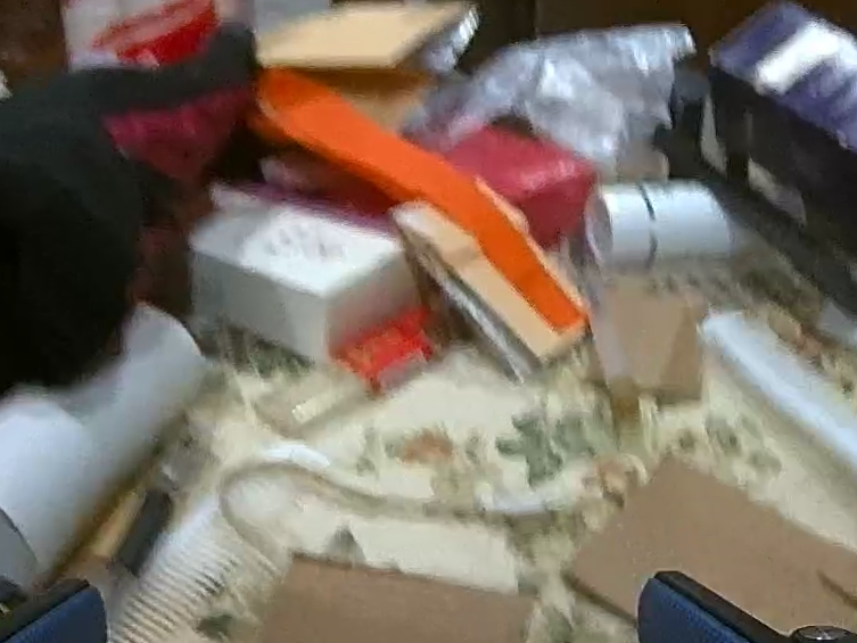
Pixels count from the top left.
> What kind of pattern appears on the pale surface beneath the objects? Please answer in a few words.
A floral or leafy pattern
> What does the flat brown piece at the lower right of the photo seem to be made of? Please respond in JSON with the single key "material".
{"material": "cardboard"}
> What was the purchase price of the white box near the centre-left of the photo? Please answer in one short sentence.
The price of the white box cannot be determined from the photo.
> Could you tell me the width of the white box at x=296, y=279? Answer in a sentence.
Measured across, the white box at x=296, y=279 comes to 8.4 centimeters.
